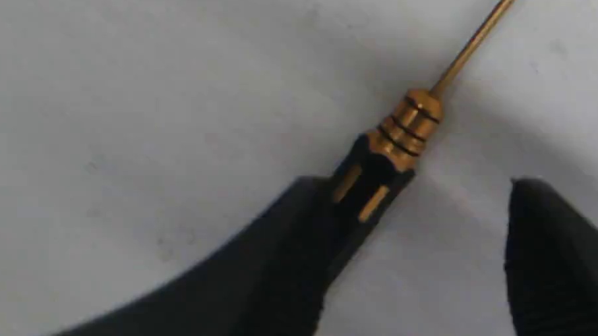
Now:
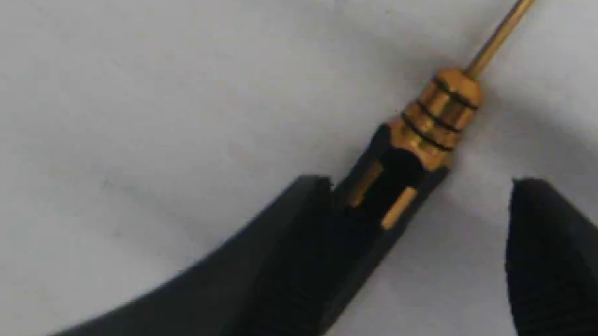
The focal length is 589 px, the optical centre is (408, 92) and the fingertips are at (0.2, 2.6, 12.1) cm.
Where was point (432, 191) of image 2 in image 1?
[401, 189]
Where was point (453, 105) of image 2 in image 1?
[421, 118]
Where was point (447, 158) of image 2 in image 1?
[414, 162]
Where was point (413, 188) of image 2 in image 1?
[386, 186]
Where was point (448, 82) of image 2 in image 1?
[416, 100]
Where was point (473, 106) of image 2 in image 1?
[436, 119]
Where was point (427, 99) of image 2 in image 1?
[399, 114]
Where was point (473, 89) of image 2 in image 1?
[437, 106]
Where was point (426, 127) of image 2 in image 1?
[398, 136]
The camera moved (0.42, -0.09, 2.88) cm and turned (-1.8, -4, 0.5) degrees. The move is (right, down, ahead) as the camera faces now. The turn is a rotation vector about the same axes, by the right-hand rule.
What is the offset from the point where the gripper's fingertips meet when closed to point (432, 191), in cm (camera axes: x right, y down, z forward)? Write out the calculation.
Same point in image 1: (401, 189)
Lens distortion: small
With the camera's turn undone = (401, 189) rotated by (1.8, 4, -0.5) degrees = (443, 170)
Shift in y = 170 − 191 = -21 px
Pixels from centre = 170 − 92 = 78 px
Depth = (focal length × move down − pixels from centre × move ahead) / shift = (589 × (-0.09) − 78 × 2.88) / (-21) = (-53.01 − 224.64) / (-21) = -277.65 / (-21) = 13.2 cm
Right of the camera = (x − centre x) × depth / focal length = (432 − 408) × 13.2 / 589 = 0.5 cm
Down from the camera = (y − centre y) × depth / focal length = (191 − 92) × 13.2 / 589 = 2.2 cm
Offset = (right, down, depth) − fingertips = (0.5, 2.2, 13.2) − (0.2, 2.6, 12.1) = (0.3, -0.4, 1.1) cm
Between the fingers? maybe
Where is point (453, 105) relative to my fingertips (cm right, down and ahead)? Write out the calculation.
Same point in image 1: (421, 118)
Lens distortion: small
With the camera's turn undone = (421, 118) rotated by (1.8, 4, -0.5) degrees = (462, 99)
Shift in x = 462 − 453 = 9 px, too small to triangulate
Depth ≈ 12.9 cm
Right of the camera = (x − centre x) × depth / focal length = (453 − 408) × 12.9 / 589 = 1.0 cm
Down from the camera = (y − centre y) × depth / focal length = (105 − 92) × 12.9 / 589 = 0.3 cm
Offset = (right, down, depth) − fingertips = (1.0, 0.3, 12.9) − (0.2, 2.6, 12.1) = (0.8, -2.3, 0.8) cm
Between the fingers? no
